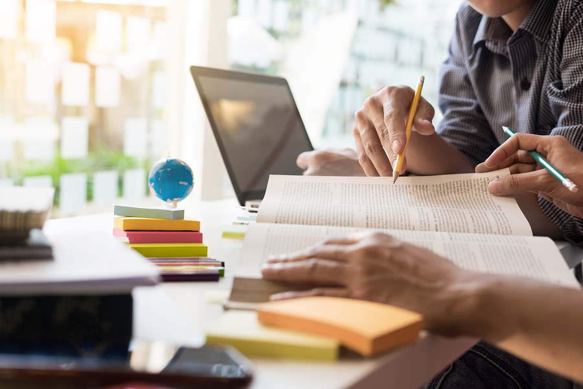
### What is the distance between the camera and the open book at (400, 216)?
76.7 cm.

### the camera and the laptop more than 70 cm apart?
Yes.

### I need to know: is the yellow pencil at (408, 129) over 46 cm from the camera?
Yes.

